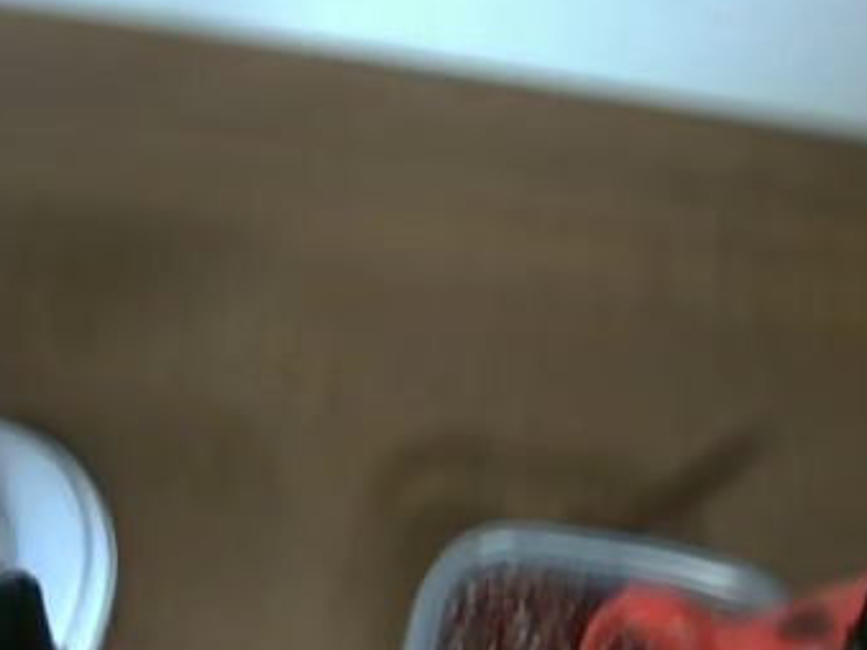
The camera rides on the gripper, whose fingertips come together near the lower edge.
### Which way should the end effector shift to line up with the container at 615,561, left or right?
Right, I think.

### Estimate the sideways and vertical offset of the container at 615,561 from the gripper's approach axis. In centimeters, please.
It's 6.5 cm to the right and 16.8 cm down in the gripper's frame.

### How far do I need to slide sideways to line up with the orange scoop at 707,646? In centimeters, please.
Around 10.3 cm to the right.

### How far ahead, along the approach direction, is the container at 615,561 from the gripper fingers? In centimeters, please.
20.6 cm or so.

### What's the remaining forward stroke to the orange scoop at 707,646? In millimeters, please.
Looks like 188 mm.

